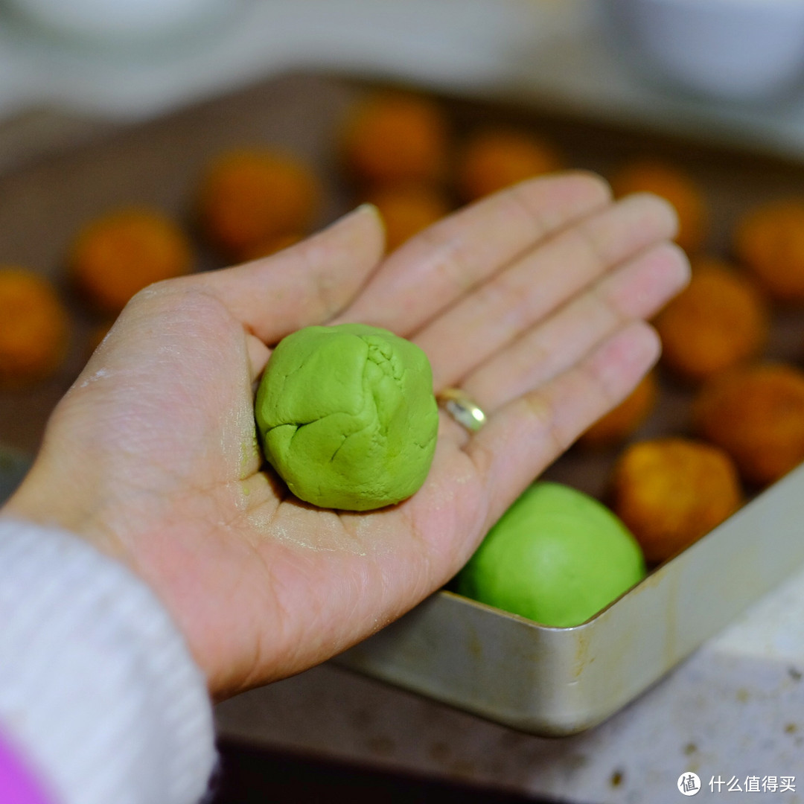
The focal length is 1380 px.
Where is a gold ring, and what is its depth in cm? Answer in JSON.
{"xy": [462, 409], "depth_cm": 35.4}
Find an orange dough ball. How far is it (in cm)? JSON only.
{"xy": [673, 493], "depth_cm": 36.3}
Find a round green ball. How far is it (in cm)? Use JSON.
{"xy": [554, 558], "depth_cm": 33.2}
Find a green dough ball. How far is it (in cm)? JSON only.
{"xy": [348, 415], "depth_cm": 31.7}
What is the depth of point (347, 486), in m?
0.319
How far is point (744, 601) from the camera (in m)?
0.336
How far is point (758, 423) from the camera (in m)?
0.382
